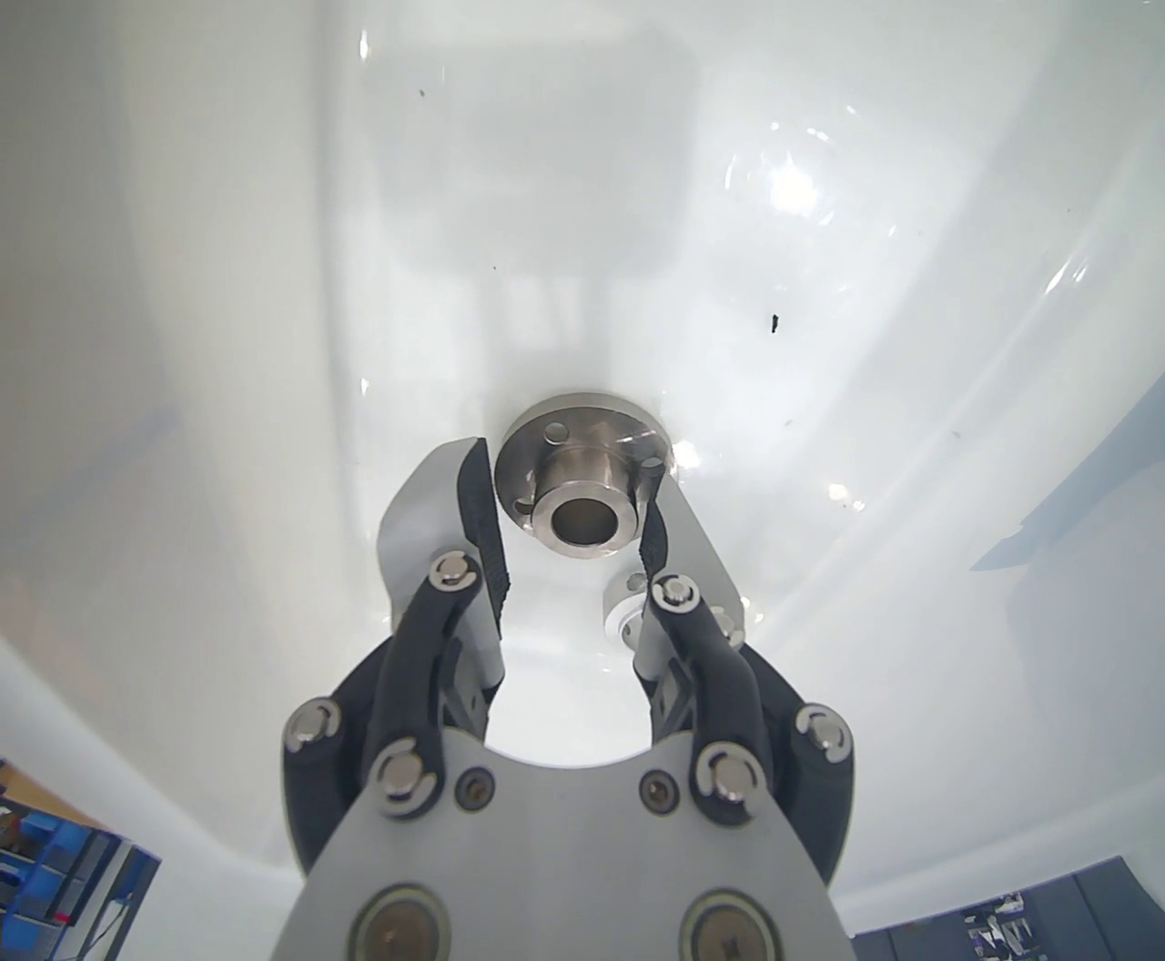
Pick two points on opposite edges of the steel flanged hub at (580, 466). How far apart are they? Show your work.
Physical span ~ 4.6 cm
Endpoints: (545, 545), (612, 396)
Span in the image = sqrt((612 - 545)**2 + (545 - 396)**2) = 163 px
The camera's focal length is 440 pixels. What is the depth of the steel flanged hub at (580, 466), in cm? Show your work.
Distance = focal length * physical span / span in the image = 440 * 4.6 / 163 = 12.4 cm
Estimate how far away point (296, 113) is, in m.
0.085
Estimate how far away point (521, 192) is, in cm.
9.4
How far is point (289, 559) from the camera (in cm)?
17.1
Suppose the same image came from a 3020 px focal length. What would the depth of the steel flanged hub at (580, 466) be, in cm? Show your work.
Distance = focal length * physical span / span in the image = 3020 * 4.6 / 163 = 85.2 cm
